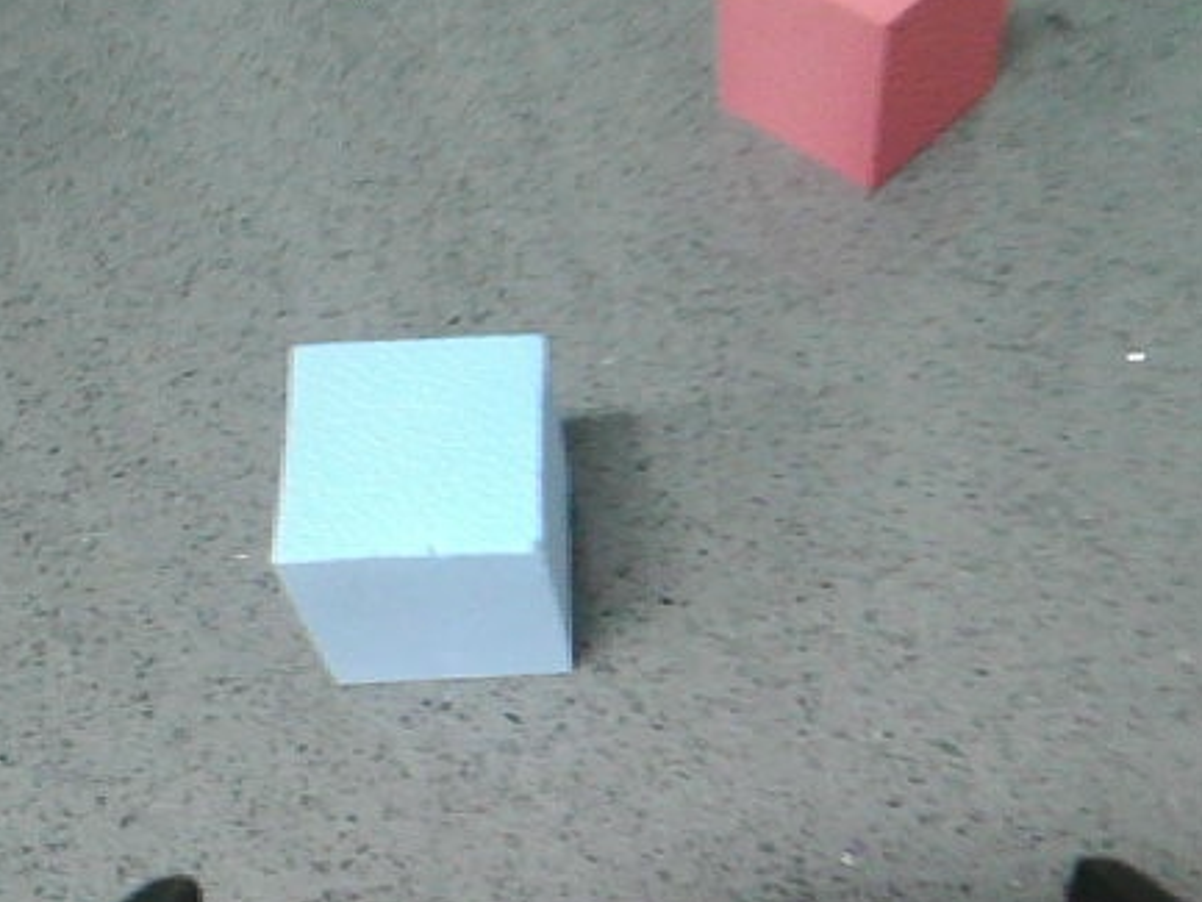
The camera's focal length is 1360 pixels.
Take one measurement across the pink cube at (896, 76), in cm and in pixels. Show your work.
True span ~ 8.4 cm
Edge pixels: (720, 76), (995, 76)
Apparent span = 995 - 720 = 275 px
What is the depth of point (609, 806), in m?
0.32
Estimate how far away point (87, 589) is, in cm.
36.3
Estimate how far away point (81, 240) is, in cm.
42.4
